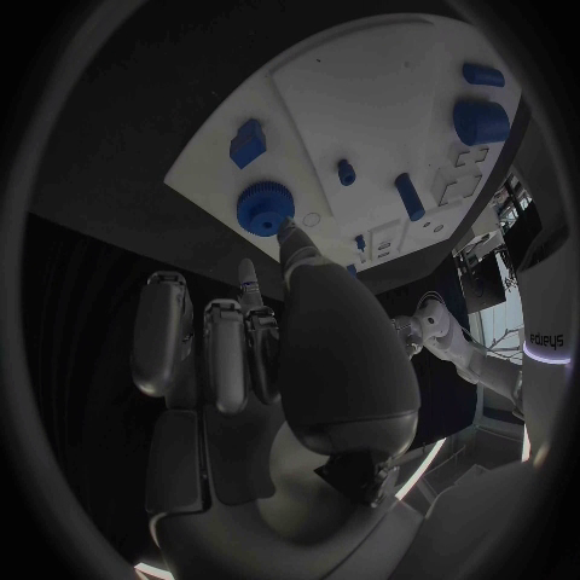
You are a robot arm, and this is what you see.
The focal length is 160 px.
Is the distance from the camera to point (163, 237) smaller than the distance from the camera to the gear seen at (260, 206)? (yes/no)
no
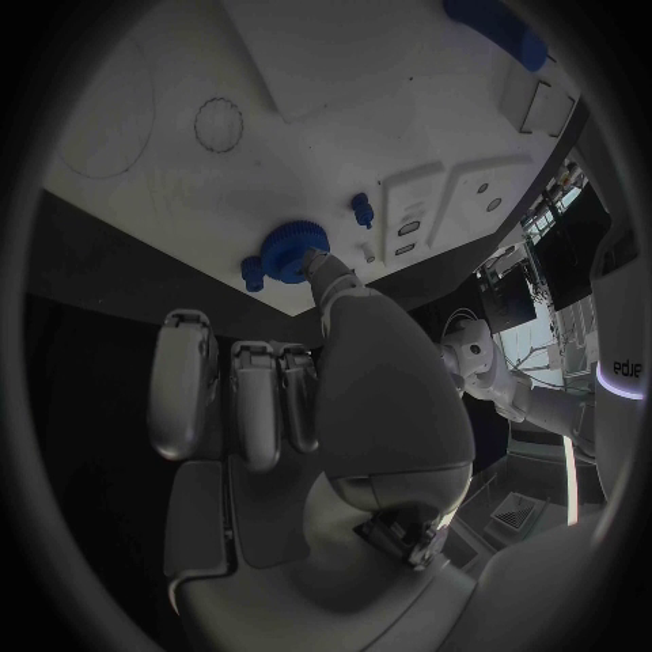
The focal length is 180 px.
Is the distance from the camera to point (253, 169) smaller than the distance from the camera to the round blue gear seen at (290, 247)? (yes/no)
yes
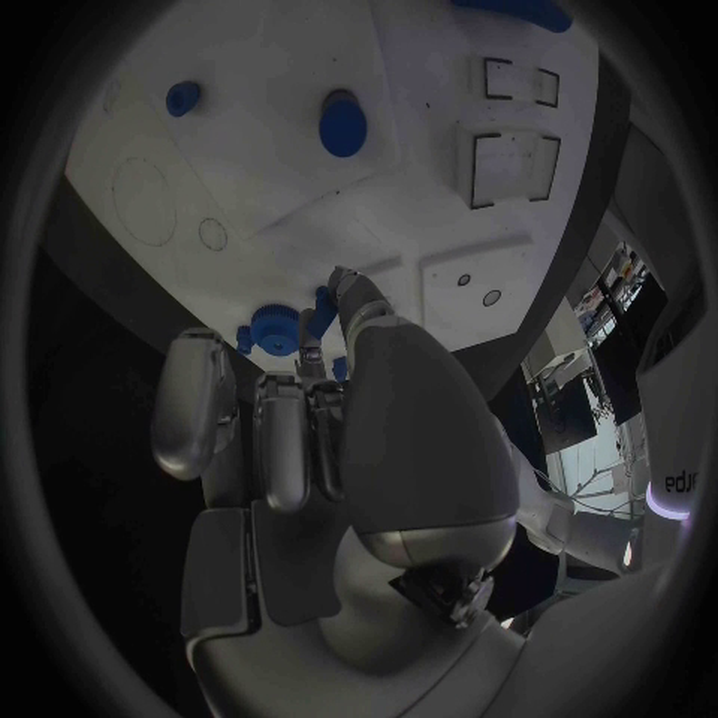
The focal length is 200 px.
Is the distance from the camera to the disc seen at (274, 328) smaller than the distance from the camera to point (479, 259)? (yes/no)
no
